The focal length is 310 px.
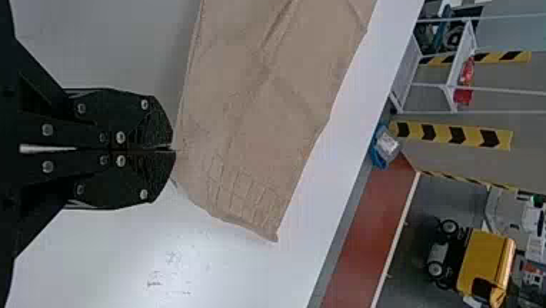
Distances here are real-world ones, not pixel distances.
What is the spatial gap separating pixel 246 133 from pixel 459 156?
7.693ft

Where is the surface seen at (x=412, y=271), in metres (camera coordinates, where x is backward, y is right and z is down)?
(-3.303, 1.492, 1.262)

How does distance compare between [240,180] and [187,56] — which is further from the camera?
[240,180]

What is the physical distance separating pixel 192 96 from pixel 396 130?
2290 mm

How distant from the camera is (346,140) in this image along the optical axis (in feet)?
1.879

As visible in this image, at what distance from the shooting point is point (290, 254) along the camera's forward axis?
19.93 inches

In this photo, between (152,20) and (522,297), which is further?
(522,297)

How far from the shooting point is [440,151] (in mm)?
2332

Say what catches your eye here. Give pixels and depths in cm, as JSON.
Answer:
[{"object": "towel", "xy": [256, 120], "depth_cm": 41.2}]

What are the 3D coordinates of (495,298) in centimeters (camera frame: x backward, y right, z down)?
(-318.6, 230.9, 150.8)

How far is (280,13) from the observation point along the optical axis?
412mm

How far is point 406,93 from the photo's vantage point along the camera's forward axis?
237.1cm

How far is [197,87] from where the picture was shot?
1.148ft

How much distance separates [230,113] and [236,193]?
0.104m

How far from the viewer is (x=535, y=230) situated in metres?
7.268

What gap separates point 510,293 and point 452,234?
829.4cm

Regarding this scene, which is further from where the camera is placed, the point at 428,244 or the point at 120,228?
the point at 428,244

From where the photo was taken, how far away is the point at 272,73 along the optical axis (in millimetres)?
415
